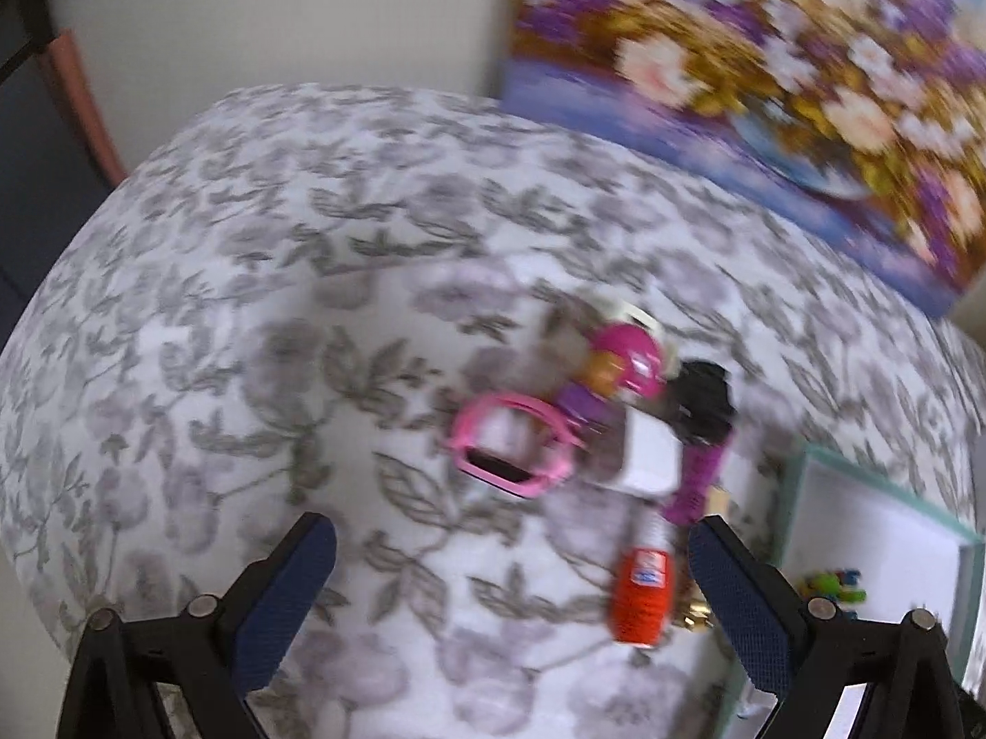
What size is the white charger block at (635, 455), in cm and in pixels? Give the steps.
Actual size ≈ 4.2 cm
Edge pixels: (625, 493), (648, 413)
Size in pixels = √((648 - 625)² + (493 - 413)²) = 83 px
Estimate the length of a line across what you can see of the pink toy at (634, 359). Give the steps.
Actual size ≈ 4.2 cm
Edge pixels: (609, 325), (659, 393)
Size in pixels = √((659 - 609)² + (393 - 325)²) = 84 px
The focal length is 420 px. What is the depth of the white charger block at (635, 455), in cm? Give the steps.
Depth = focal length · actual size / size in pixels = 420 · 4.2 / 83 = 21.3 cm
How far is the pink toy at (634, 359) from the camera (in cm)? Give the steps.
Depth = focal length · actual size / size in pixels = 420 · 4.2 / 84 = 21.0 cm
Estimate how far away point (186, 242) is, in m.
0.30
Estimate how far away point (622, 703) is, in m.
0.18
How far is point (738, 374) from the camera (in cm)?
25.8
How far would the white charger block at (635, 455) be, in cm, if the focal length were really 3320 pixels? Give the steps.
Depth = focal length · actual size / size in pixels = 3320 · 4.2 / 83 = 168.0 cm
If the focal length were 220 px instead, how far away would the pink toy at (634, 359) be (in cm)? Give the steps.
Depth = focal length · actual size / size in pixels = 220 · 4.2 / 84 = 11.0 cm
